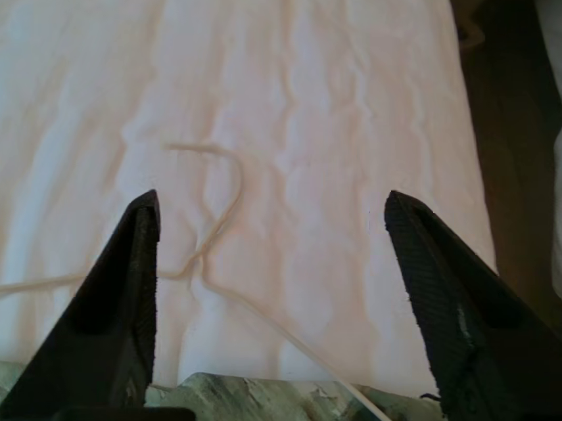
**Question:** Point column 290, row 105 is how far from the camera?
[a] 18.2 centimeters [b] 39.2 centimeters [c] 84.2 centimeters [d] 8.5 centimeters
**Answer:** b

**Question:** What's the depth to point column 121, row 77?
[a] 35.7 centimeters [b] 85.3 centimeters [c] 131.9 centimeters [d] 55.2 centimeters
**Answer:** a

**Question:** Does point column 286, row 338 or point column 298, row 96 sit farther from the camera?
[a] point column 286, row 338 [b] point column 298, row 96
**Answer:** b

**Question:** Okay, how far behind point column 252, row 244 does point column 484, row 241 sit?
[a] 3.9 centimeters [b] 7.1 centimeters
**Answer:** b

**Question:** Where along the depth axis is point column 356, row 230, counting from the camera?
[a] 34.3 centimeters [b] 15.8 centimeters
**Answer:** a

